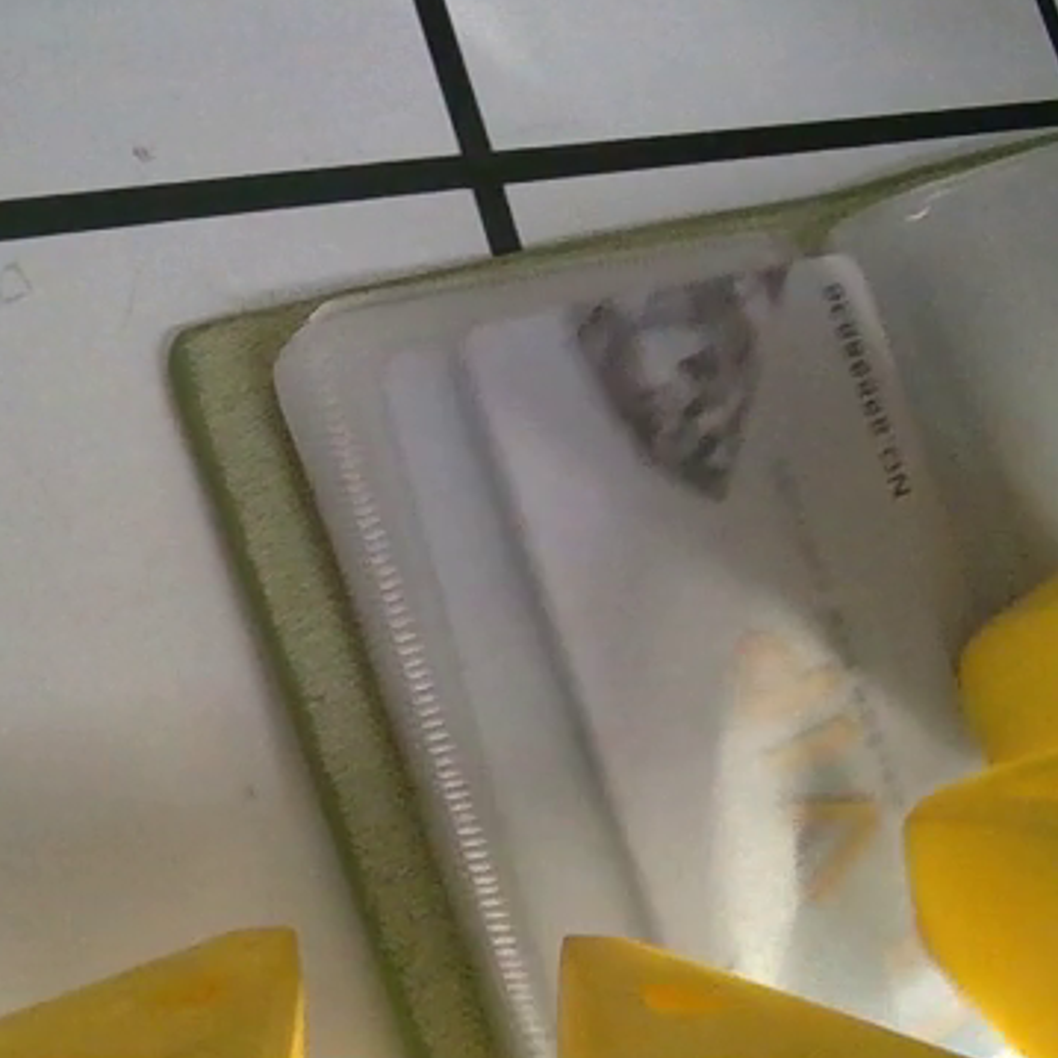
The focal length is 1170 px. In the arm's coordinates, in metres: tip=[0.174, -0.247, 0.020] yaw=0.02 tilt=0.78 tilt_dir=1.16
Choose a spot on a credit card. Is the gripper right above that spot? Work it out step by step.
Credit card: pixel (711, 620)
Going straight down, the gripper lands at: (374, 975)
Gap right in the picture ~ 0.031 m
Gap up in the picture ~ 0.032 m
Picture right, in the arm's axes = (cos(yaw), sin(yaw)) = (cos(0.02), sin(0.02)) = (1.000, 0.020)
Picture up, in the arm's axes = (-sin(yaw), cos(yaw)) = (-0.020, 1.000)
Move = gap right * picture right + gap up * picture up = 0.031 * (1.000, 0.020) + 0.032 * (-0.020, 1.000) = (0.030, 0.033) m
New position = tip + move = (0.174, -0.247) + (0.030, 0.033) = (0.204, -0.214) m
Distance to move = sqrt(0.030**2 + 0.033**2) = 0.045 m
Lined up (within 0.02 m)? 0.045 >= 0.02, so no
